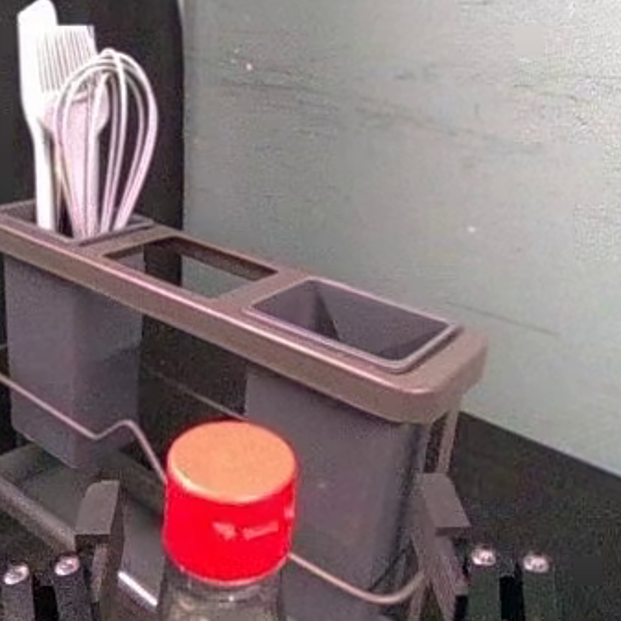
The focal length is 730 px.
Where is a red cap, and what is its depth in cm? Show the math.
Location: (229, 470)
Edge pixels: (226, 581), (233, 423)
Apparent size = √((233 - 226)² + (581 - 423)²) = 158 px
Physical size ≈ 3.4 cm
Distance = focal length · physical size / apparent size = 730 · 3.4 / 158 = 15.7 cm
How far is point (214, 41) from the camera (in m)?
0.952
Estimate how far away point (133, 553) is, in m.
0.351
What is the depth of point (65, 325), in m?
0.334
